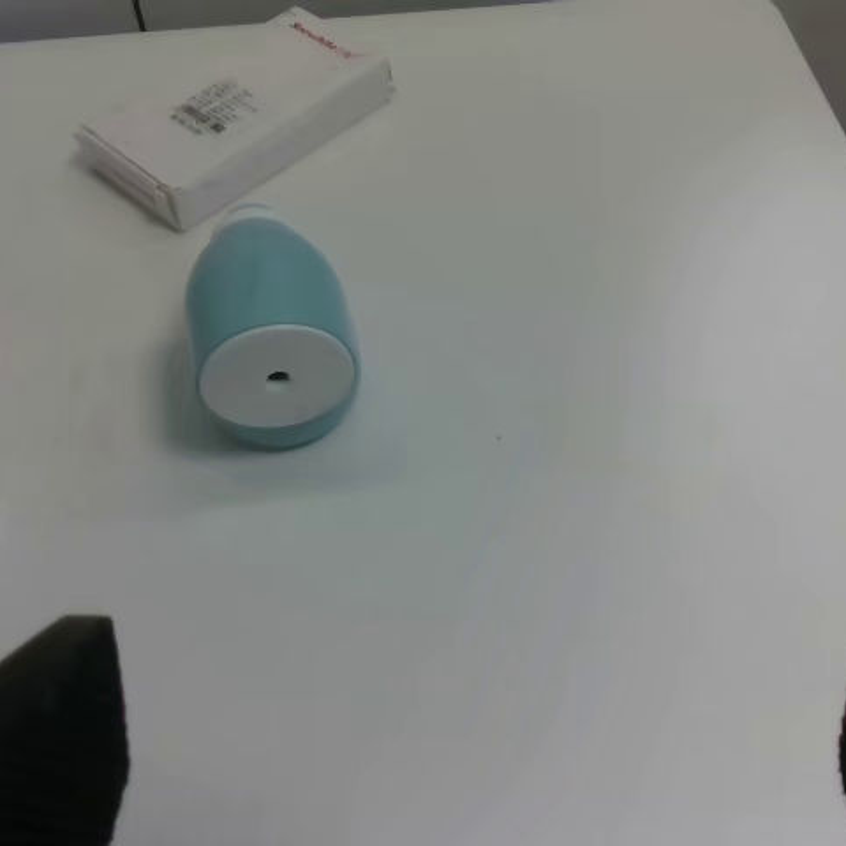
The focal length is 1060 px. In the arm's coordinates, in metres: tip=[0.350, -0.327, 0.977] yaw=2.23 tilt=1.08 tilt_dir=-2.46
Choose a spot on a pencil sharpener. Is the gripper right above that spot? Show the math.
Pencil sharpener: at (268, 337)
Going straight down, the gripper lands: below the image
Gap right in the image ≈ -0.078 m
Gap up in the image ≈ 0.217 m
Image right, in the arm's axes = (cos(yaw), sin(yaw)) = (cos(2.23), sin(2.23)) = (-0.612, 0.790)
Image up, in the arm's axes = (-sin(yaw), cos(yaw)) = (-0.790, -0.612)
Move = gap right × image right + gap up × image up = -0.078 × (-0.612, 0.790) + 0.217 × (-0.790, -0.612) = (-0.124, -0.194) m
New position = tip + move = (0.350, -0.327) + (-0.124, -0.194) = (0.226, -0.521) m
Length of the move = √((-0.124)² + (-0.194)²) = 0.230 m
Lined up (within 0.02 m)? 0.230 ≥ 0.02, so no
